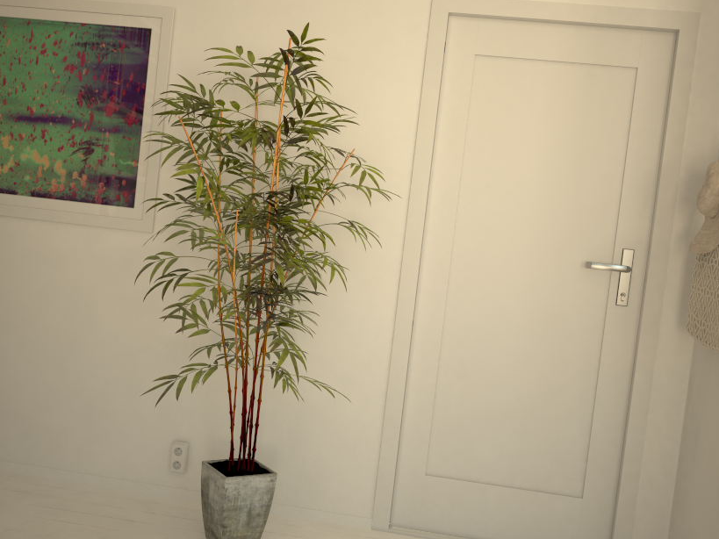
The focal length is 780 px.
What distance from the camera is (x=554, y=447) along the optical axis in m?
2.91

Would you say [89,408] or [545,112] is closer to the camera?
[545,112]

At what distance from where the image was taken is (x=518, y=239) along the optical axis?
115 inches

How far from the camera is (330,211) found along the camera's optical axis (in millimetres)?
2972

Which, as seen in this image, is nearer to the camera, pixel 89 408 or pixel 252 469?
pixel 252 469

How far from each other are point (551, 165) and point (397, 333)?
850mm

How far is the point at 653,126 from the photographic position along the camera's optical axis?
2.83m

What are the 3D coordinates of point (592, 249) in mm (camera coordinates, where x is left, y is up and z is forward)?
(-862, 73, 2879)

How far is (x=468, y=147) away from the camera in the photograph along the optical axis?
2934mm

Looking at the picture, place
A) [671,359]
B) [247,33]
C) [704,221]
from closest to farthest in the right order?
[704,221], [671,359], [247,33]

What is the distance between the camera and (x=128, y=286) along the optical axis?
3.09 m

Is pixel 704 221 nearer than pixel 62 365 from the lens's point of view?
Yes

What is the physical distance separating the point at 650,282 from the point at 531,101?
2.61ft

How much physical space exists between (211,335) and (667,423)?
1.74 metres

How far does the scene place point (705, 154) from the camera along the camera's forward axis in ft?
9.14

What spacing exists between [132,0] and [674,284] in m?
2.32

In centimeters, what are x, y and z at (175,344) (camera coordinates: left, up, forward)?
(73, -30, 307)

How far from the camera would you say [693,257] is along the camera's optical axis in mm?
2797

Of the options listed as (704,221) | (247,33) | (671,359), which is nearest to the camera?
(704,221)

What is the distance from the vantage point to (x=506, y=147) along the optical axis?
2.92 metres

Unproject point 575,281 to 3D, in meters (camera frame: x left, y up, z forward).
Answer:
(-0.80, -0.04, 2.89)

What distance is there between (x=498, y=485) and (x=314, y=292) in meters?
1.04

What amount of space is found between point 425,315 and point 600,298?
2.13ft
